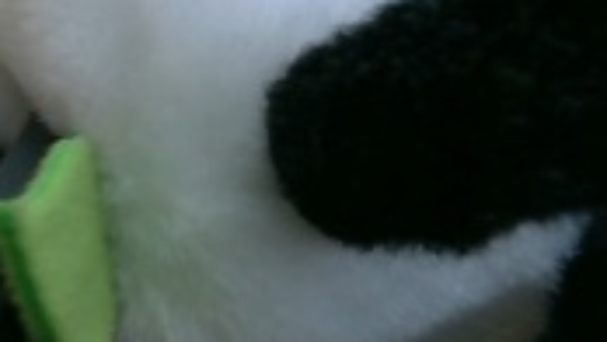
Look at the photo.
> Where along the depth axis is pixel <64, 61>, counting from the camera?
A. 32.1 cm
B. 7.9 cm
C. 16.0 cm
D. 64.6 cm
B
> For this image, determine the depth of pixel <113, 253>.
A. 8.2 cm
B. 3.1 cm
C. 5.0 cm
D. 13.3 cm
A
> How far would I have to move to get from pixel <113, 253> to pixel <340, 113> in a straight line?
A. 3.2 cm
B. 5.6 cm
A
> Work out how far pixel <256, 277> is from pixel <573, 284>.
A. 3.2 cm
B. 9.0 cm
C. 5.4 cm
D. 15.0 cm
A
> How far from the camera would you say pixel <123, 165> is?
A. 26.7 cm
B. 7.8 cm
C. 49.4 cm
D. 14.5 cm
B
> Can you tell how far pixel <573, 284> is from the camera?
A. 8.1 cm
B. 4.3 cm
A
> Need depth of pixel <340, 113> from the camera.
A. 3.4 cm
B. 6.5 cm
B
